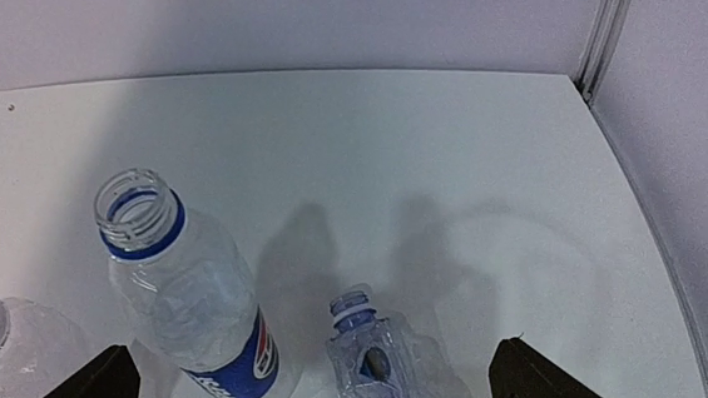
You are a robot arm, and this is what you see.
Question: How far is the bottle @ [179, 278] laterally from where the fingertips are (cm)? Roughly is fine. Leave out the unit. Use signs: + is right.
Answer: -5

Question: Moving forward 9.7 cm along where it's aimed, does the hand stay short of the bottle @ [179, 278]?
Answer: no

